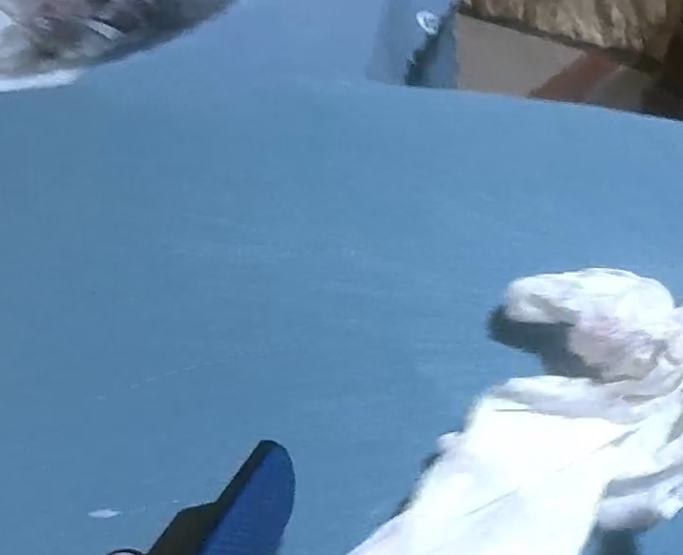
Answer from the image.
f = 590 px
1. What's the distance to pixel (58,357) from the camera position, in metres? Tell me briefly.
Relative to the camera, pixel (58,357) sits at a depth of 0.184 metres.
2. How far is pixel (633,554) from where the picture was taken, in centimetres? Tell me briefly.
Pixel (633,554) lies at roughly 12.4 centimetres from the camera.
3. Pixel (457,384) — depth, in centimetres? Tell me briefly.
Looking through the camera, pixel (457,384) is about 16.8 centimetres away.
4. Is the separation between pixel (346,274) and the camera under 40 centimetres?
yes
